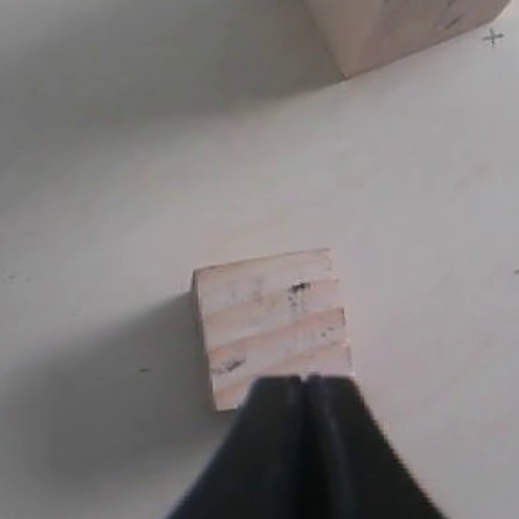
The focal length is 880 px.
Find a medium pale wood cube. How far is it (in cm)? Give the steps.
Position in the image: (273, 318)
Edge pixels: (204, 341), (342, 315)
Span in pixels = sqrt((342 - 204)**2 + (341 - 315)**2) = 140 px
Real span ~ 4.8 cm
Depth = focal length * real span / span in pixels = 880 * 4.8 / 140 = 30.2 cm
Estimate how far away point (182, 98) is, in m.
0.371
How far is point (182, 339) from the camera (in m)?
0.347
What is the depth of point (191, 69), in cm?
37.4
